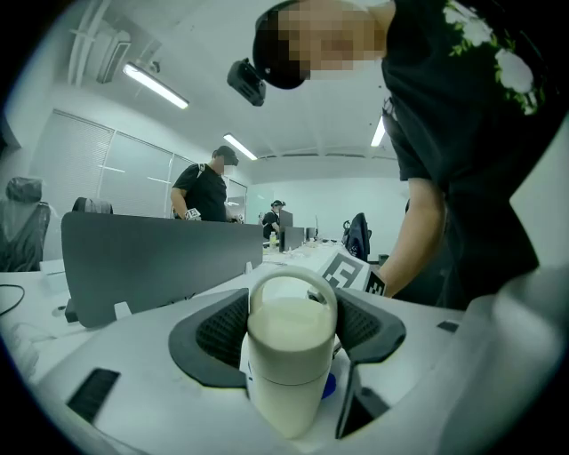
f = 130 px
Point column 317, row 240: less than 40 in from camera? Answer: no
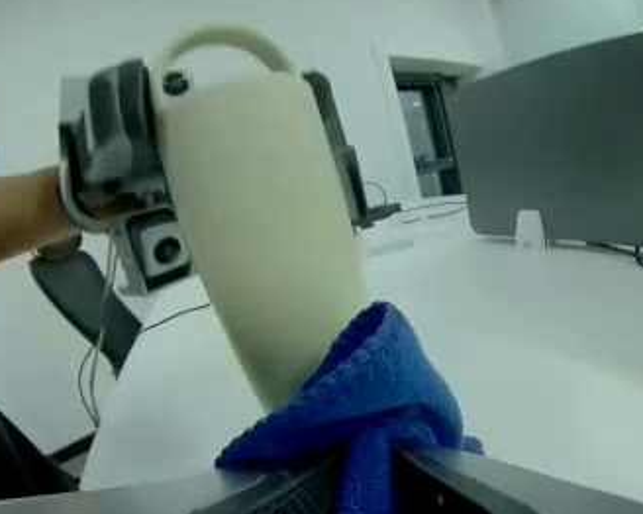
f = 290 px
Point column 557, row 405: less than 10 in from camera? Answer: yes
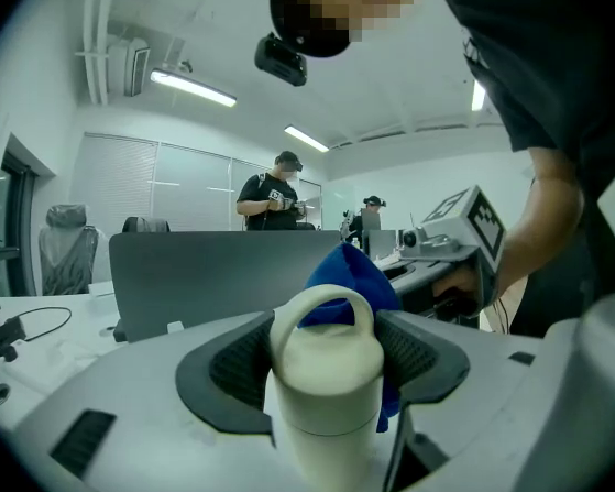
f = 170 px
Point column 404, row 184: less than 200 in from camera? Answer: yes
